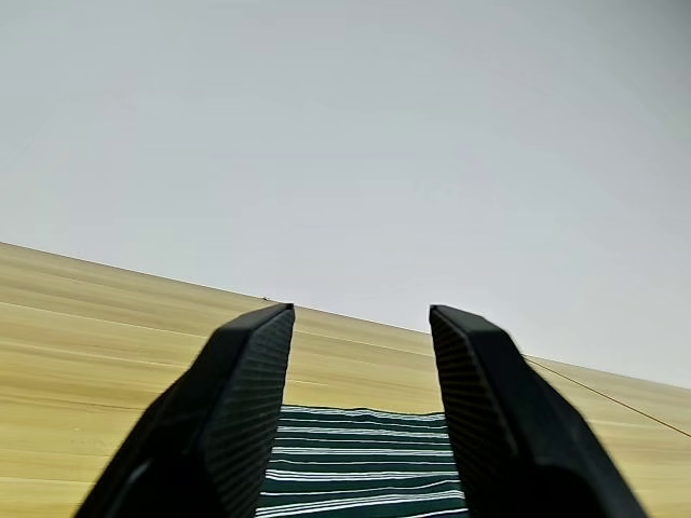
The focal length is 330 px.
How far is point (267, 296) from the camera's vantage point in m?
0.843

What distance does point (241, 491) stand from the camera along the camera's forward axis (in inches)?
2.59

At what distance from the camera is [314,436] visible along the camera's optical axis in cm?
34.4

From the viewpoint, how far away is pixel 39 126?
2.082ft

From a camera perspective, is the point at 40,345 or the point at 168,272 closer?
the point at 40,345

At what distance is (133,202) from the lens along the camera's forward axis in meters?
0.715

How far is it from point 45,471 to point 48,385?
111mm

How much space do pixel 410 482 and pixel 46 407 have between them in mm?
325

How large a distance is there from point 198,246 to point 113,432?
1.879ft

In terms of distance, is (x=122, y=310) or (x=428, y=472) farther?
(x=122, y=310)

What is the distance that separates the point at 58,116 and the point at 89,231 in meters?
0.230

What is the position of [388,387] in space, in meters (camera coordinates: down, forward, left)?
(0.175, 0.531, -0.060)

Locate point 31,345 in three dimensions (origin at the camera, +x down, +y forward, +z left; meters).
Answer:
(0.069, 0.342, 0.337)

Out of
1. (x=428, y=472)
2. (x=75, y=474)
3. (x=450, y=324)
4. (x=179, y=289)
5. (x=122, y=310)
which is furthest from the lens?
(x=179, y=289)

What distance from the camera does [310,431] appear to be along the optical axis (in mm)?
350

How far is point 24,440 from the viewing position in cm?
22.7

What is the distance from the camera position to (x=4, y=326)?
0.359 metres

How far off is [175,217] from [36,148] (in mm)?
275

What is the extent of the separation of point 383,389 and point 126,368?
1.138 ft

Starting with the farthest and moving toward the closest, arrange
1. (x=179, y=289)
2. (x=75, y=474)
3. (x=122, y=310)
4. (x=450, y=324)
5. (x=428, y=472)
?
(x=179, y=289) > (x=122, y=310) > (x=428, y=472) > (x=75, y=474) > (x=450, y=324)

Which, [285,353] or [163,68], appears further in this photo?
[163,68]

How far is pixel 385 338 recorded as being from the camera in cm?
81.2

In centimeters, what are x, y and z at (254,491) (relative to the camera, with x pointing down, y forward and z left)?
(4.7, 7.2, 2.1)
